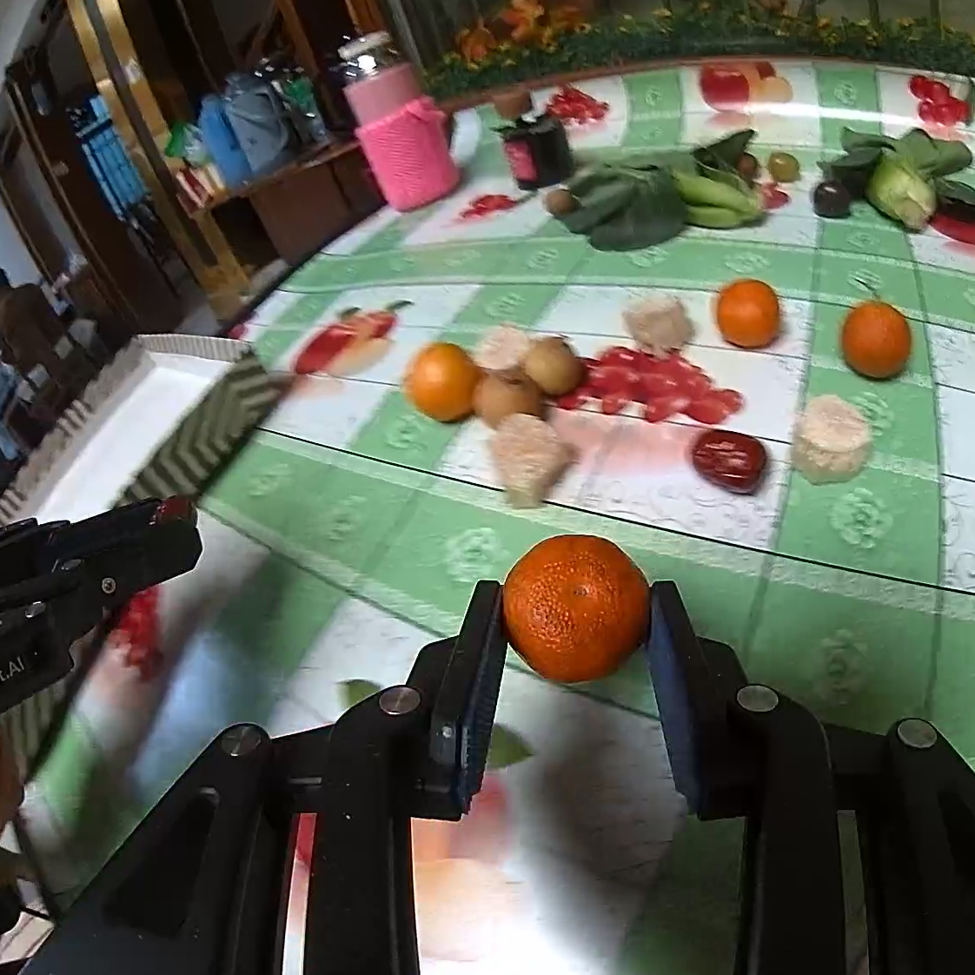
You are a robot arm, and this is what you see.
Input: Would it be a mistake to describe the orange at (573, 596) as being to the right of the red date in this photo? Format: JSON
Output: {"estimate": "yes"}
Input: Would the red date be left of centre in a horizontally flipped copy of this image? Format: JSON
Output: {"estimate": "yes"}
Input: Sorting objects by depth in ascending order, with depth measured from the camera, which comes last, the red date or the orange at (573, 596)? Format: JSON
Output: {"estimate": "the red date"}
